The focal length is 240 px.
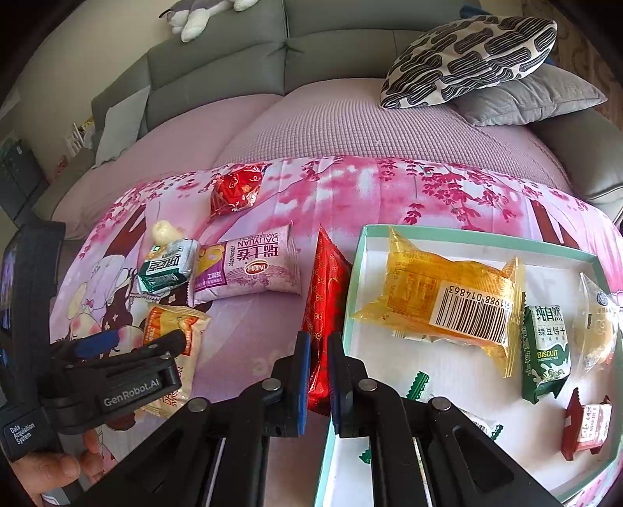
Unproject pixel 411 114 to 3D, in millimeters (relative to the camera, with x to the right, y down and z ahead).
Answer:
(169, -284, 330)

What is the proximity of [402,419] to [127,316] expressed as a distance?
29.3 centimetres

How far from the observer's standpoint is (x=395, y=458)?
0.150 ft

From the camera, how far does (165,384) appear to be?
0.342 ft

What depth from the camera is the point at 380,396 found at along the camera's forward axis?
0.239ft

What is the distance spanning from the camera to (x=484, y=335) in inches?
3.84

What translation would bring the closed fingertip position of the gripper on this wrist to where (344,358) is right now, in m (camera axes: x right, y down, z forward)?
(0.011, -0.002, -0.034)

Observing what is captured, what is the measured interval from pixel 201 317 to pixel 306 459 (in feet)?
0.458

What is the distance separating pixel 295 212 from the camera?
250 mm

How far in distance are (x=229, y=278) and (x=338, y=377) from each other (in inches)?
5.23

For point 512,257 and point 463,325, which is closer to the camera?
point 463,325

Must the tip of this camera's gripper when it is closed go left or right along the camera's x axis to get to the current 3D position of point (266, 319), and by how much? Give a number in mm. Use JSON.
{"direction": "left", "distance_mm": 41}

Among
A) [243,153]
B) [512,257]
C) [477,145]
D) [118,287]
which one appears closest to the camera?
[512,257]

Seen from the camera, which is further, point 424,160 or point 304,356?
point 424,160

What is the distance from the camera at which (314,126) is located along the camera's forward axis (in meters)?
0.361

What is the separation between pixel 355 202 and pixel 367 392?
0.669ft

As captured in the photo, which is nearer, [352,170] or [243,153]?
[352,170]

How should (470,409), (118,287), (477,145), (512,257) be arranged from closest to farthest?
1. (470,409)
2. (512,257)
3. (118,287)
4. (477,145)

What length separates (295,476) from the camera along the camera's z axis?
0.120m

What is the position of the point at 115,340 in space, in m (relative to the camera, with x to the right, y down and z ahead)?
(-0.206, 0.066, 0.175)

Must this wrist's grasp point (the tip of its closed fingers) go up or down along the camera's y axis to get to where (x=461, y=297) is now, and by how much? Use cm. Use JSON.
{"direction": "up", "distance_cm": 2.6}

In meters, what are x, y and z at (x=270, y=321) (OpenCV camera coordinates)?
(-0.037, 0.037, 0.186)

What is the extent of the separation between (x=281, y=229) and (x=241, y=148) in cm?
29.9

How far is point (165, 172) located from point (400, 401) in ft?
1.939

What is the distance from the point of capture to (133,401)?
84mm

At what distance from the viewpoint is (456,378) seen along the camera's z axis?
5.33 inches

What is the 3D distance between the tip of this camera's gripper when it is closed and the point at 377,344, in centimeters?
5.4
